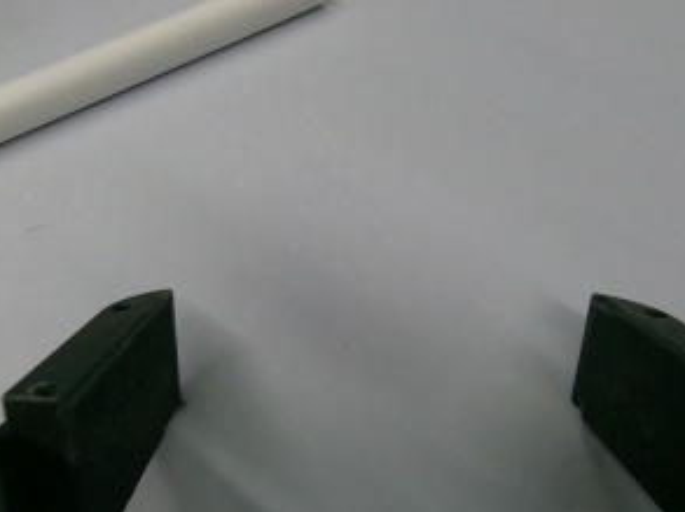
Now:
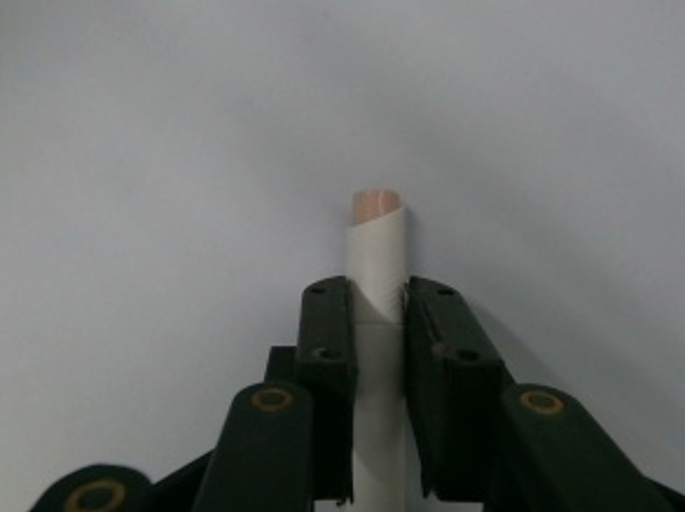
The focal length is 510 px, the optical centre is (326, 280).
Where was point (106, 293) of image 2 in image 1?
out of view
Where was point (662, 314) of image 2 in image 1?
[425, 64]
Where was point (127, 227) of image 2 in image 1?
[13, 47]
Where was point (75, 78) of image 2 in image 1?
out of view
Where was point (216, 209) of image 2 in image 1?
[85, 33]
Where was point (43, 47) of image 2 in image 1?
out of view
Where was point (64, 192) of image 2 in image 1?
out of view
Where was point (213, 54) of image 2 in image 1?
out of view
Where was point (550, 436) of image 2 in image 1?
on the gripper
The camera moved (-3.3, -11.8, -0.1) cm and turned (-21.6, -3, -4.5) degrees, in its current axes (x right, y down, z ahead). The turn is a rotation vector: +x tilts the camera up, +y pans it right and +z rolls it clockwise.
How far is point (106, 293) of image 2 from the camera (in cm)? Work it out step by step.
Same point in image 1: out of view, so can't triangulate
Estimated depth ≈ 11.9 cm
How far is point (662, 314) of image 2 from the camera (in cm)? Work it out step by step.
Same point in image 1: (425, 64)
Lens distortion: small
With the camera's turn undone = (425, 64) rotated by (21.6, 3, 4.5) degrees = (518, -214)
Disparity in y = -214 − 314 = -528 px
Pixels from centre = -214 − 280 = -494 px
Depth = (focal length × move down − pixels from centre × move ahead) / disparity = (510 × (-11.8) − (-494) × (-0.1)) / (-528) = (-6018 − 49.4) / (-528) = -6067.4 / (-528) = 11.5 cm
